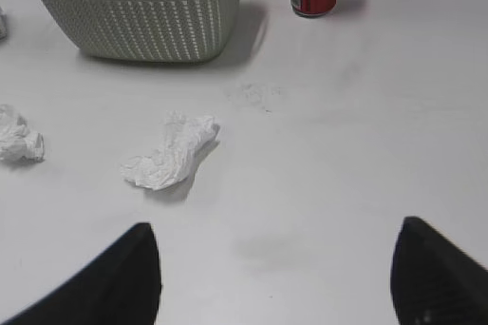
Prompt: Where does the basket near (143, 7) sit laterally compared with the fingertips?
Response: It comes to 12.1 centimeters to the left.

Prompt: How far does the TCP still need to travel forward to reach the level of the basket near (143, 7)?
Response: 37.2 centimeters along the approach axis.

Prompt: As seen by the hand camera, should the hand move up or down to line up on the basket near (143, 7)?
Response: Head up to aim at the basket near (143, 7).

